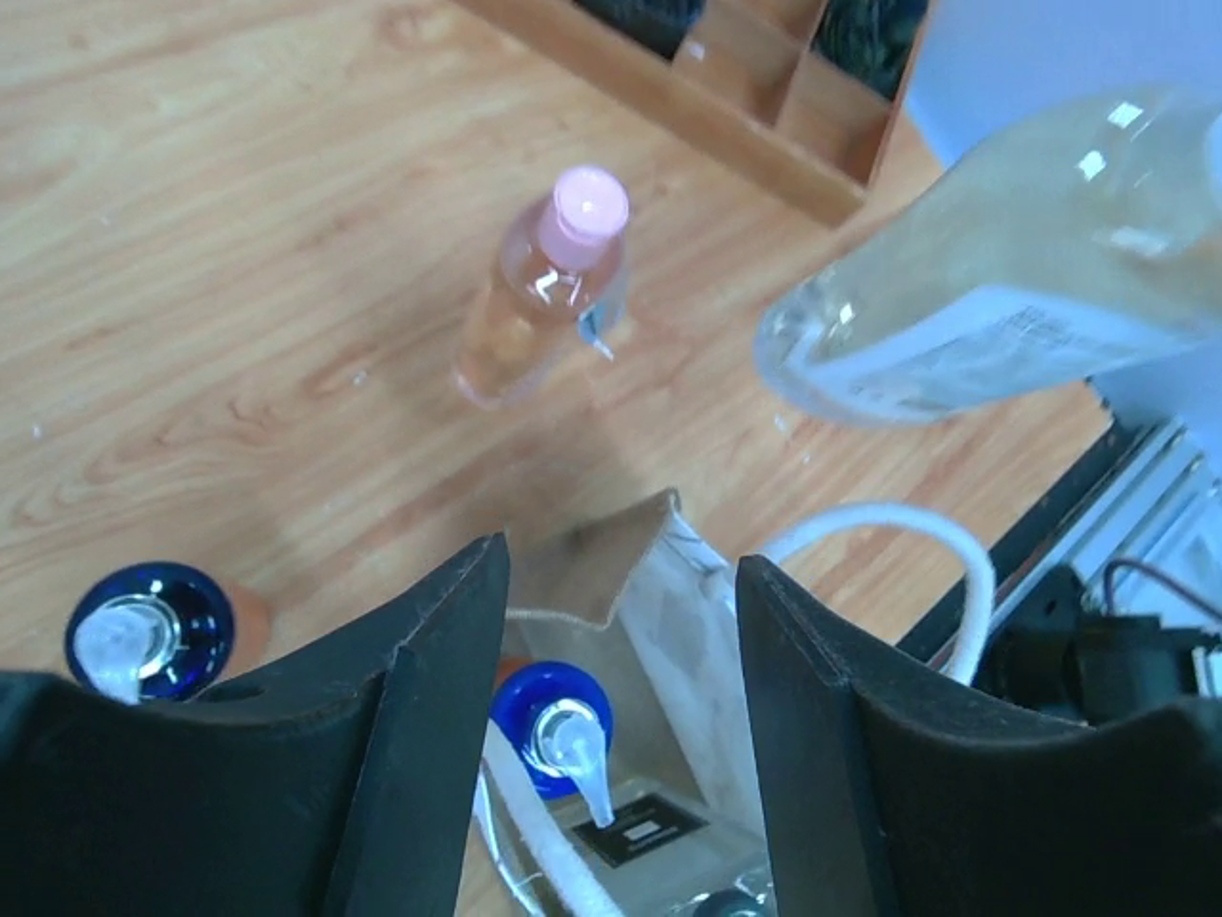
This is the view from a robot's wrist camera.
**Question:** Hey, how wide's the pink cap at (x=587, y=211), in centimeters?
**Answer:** 3.0 centimeters

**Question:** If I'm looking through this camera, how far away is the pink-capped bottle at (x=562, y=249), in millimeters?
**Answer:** The camera is 304 millimeters from the pink-capped bottle at (x=562, y=249).

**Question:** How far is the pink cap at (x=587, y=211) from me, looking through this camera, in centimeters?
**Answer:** The camera is 29.1 centimeters from the pink cap at (x=587, y=211).

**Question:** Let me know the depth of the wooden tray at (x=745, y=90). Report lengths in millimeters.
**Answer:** The camera is 589 millimeters from the wooden tray at (x=745, y=90).

